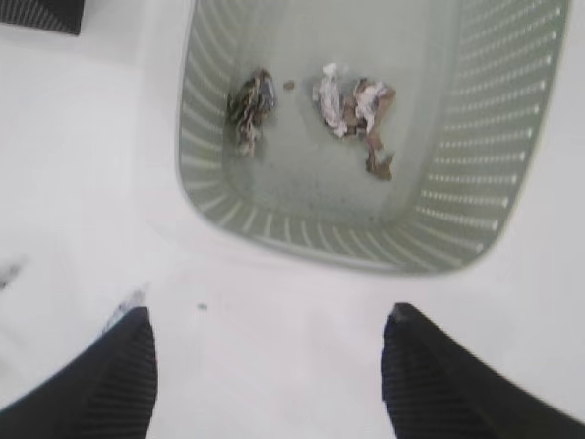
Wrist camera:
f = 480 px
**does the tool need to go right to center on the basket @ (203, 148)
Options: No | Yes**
No

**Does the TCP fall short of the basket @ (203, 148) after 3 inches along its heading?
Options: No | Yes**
Yes

